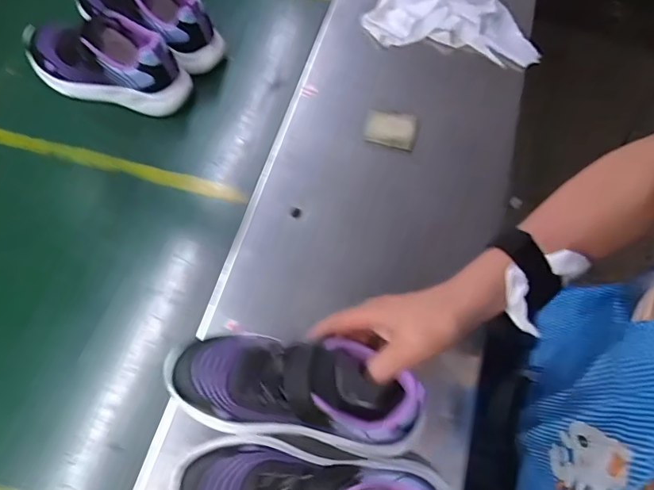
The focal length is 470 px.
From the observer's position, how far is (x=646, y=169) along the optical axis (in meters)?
0.34

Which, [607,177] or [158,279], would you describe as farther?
[158,279]

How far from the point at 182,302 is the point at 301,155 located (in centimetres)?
20.8

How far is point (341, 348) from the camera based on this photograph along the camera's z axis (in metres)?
0.37

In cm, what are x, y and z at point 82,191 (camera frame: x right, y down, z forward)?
(-28.7, -6.3, 55.1)

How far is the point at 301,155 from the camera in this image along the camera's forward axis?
0.53 metres

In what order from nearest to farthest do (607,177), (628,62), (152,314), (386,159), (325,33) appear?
(607,177) → (152,314) → (386,159) → (325,33) → (628,62)

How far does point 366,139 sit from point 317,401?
0.32 m

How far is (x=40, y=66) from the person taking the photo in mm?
587

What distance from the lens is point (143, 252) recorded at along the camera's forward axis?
1.718 feet

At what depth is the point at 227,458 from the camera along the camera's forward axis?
36.6 cm

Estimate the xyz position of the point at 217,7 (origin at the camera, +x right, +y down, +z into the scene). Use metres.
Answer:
(-0.149, -0.323, 0.640)

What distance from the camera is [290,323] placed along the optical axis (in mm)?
471

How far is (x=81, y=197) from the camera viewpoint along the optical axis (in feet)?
1.80

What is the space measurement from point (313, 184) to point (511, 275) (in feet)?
0.81

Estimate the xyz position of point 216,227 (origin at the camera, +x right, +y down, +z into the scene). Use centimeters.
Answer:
(-12.5, -1.9, 53.2)

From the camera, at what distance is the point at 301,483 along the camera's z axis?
0.33 m

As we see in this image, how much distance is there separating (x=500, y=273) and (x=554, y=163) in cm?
155.7

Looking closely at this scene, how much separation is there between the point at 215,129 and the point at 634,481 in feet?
1.75

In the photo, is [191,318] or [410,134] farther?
[410,134]

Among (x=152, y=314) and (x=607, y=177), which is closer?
(x=607, y=177)

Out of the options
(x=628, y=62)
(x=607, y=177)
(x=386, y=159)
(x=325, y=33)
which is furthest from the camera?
(x=628, y=62)

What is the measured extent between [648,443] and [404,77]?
48.7cm
